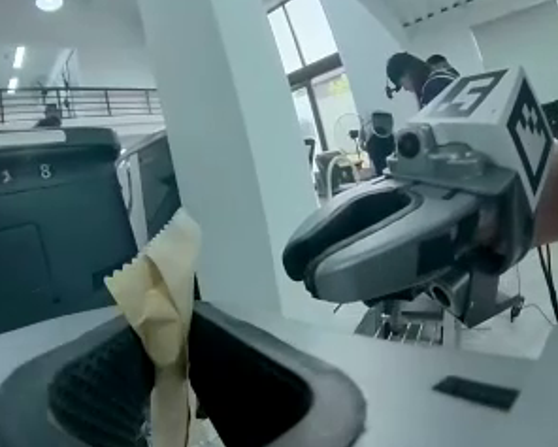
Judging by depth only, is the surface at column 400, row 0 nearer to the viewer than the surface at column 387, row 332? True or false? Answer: False
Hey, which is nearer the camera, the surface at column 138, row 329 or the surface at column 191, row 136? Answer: surface at column 138, row 329
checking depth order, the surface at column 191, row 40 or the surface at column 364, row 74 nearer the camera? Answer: surface at column 191, row 40
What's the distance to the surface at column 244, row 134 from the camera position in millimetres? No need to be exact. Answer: 498
